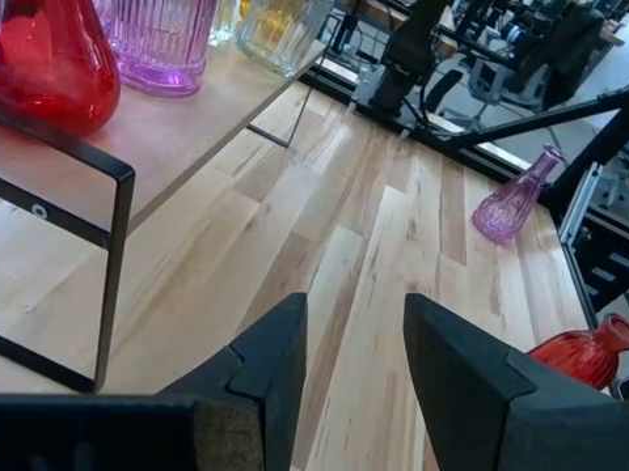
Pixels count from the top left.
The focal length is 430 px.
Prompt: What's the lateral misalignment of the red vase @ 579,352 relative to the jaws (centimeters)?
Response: Right 22.8 centimetres

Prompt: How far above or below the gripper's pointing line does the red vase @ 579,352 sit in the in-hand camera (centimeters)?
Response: Down 17.7 centimetres

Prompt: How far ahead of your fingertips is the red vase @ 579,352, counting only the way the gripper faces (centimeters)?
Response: ~23.6 centimetres

